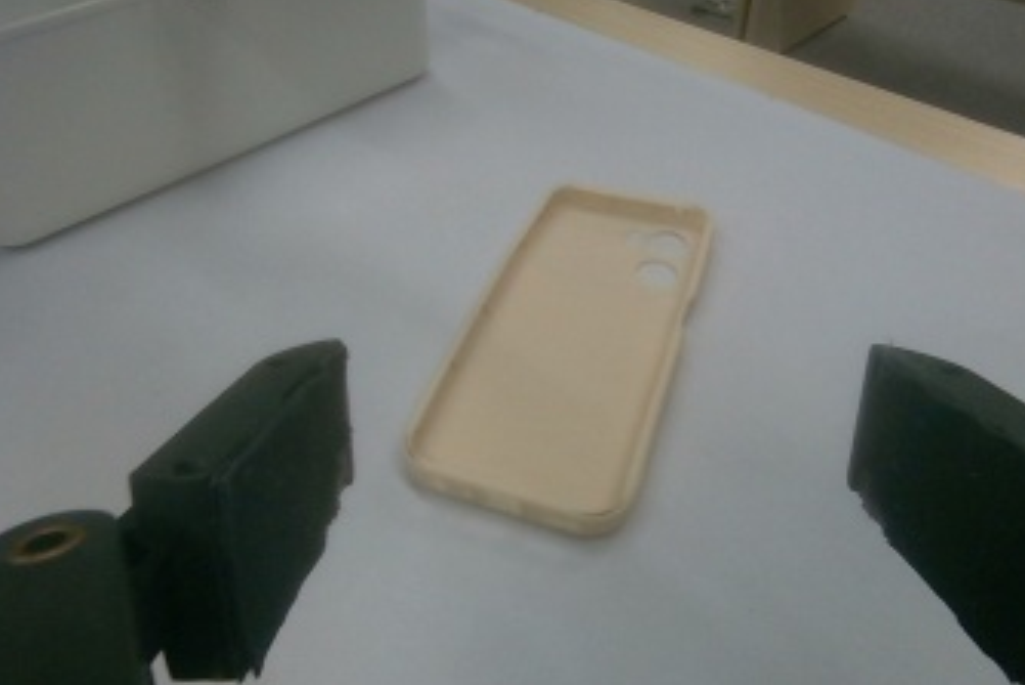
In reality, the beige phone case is 8.6 centimeters wide.
